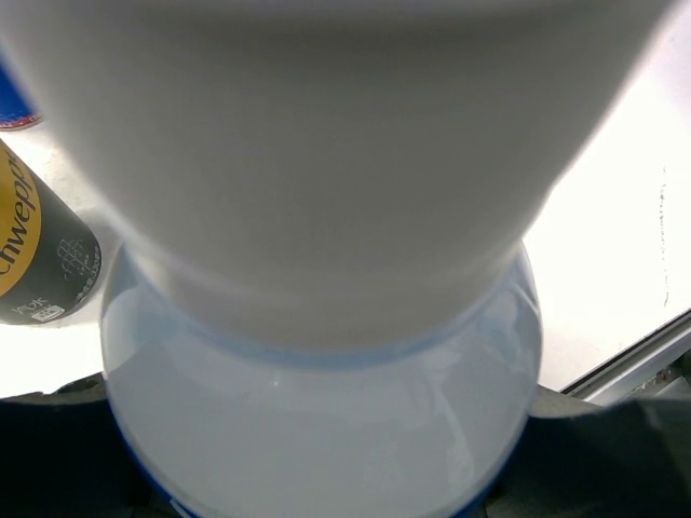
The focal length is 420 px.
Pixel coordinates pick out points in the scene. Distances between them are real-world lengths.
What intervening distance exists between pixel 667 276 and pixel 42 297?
0.339m

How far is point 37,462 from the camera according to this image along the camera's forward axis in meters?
0.030

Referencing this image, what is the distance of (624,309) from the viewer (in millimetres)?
252

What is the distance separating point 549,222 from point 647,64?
6.70 inches

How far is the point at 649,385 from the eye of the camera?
0.239 meters

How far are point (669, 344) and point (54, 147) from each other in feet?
1.195

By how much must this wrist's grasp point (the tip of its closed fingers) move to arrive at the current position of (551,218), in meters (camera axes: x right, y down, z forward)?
(0.134, -0.044, 0.111)

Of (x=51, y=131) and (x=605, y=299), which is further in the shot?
(x=605, y=299)

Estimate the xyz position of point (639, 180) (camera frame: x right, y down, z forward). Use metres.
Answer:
(0.199, -0.055, 0.282)

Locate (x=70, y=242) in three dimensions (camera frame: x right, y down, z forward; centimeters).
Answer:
(-11.1, -0.8, 17.0)

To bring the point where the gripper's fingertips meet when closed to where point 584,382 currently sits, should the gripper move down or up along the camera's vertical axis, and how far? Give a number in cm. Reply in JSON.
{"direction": "down", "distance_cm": 5.0}

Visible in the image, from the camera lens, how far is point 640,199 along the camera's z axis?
27.8 centimetres

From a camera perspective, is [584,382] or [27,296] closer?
[27,296]

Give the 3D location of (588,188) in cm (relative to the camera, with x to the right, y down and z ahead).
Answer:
(15.9, -4.8, 27.3)

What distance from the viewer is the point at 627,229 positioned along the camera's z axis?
269mm

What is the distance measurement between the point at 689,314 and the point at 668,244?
4.6 centimetres

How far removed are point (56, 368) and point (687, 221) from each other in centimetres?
37.9

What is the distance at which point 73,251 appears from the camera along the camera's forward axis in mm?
173

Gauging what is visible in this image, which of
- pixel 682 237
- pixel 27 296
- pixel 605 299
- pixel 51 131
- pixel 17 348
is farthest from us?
pixel 682 237

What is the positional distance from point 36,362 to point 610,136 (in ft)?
1.194

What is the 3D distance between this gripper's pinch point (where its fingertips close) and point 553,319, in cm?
15.8

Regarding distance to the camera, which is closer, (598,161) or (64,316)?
(64,316)

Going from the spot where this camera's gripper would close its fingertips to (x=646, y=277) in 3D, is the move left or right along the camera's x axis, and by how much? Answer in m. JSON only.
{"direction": "right", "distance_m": 0.195}

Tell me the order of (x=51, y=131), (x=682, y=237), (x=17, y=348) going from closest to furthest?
(x=17, y=348)
(x=51, y=131)
(x=682, y=237)

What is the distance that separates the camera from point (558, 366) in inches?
9.21

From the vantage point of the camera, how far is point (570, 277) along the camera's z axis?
252 millimetres

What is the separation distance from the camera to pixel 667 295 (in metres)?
0.260
